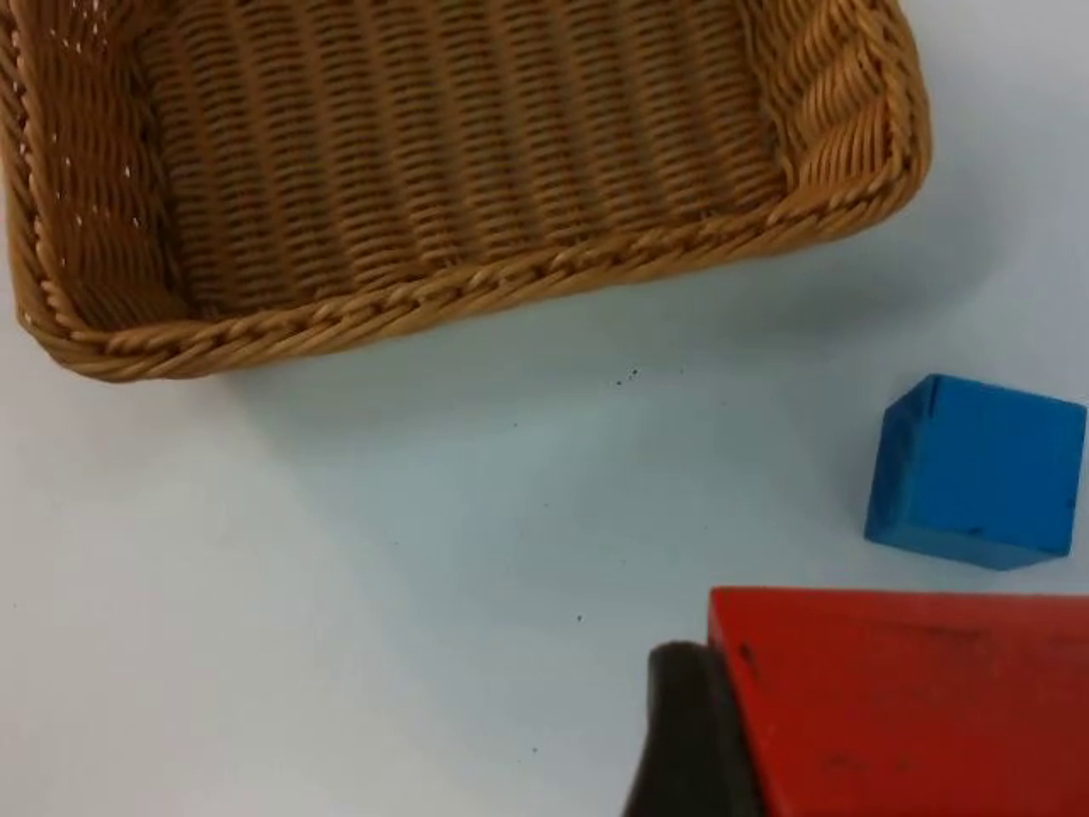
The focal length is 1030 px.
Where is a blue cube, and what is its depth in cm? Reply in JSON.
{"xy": [974, 472], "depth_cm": 32.0}
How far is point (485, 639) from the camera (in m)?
0.360
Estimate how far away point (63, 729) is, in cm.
35.6
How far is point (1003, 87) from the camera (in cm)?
40.3
